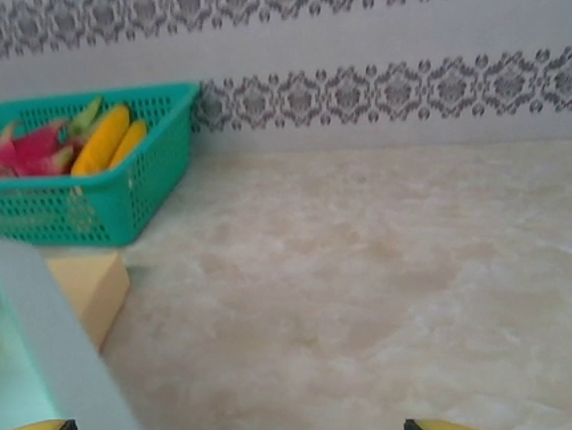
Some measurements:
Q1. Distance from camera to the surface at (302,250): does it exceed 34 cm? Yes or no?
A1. Yes

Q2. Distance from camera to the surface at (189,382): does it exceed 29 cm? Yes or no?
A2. Yes

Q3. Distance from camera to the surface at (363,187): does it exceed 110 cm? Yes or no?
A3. No

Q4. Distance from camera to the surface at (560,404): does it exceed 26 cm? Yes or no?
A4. Yes

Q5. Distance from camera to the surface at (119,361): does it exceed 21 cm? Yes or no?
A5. Yes

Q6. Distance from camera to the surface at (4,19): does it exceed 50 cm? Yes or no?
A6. Yes

